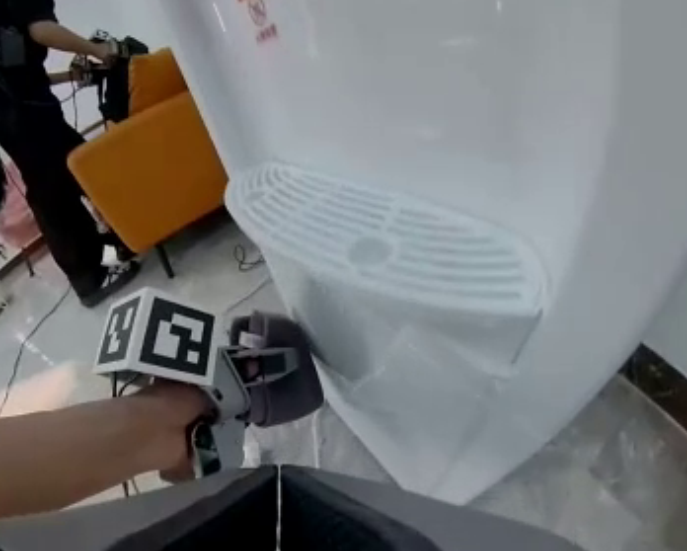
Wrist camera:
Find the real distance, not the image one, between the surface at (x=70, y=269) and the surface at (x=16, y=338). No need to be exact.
approx. 26 inches
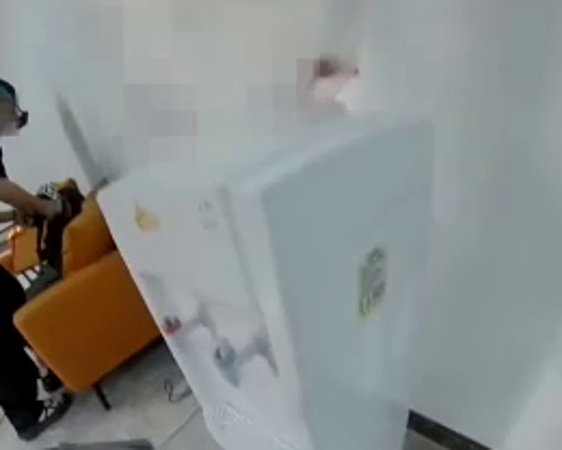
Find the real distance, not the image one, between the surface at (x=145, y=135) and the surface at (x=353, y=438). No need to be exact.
approx. 44 inches
